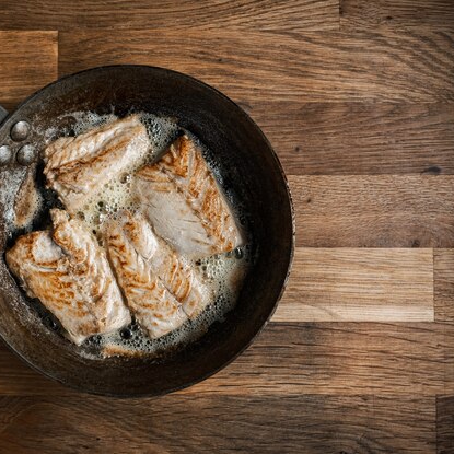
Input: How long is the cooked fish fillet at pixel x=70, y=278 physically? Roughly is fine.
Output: 4 inches
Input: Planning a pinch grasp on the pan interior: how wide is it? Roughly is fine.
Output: 10 inches
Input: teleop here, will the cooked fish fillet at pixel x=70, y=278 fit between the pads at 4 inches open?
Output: yes
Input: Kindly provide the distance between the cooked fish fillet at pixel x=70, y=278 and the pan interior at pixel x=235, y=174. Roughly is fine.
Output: 6 inches
